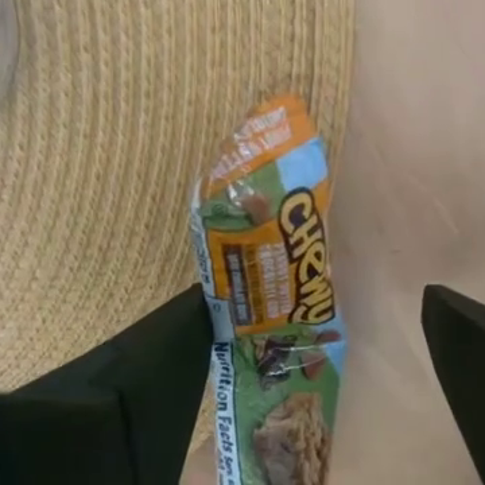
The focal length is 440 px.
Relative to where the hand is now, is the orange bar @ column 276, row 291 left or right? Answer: left
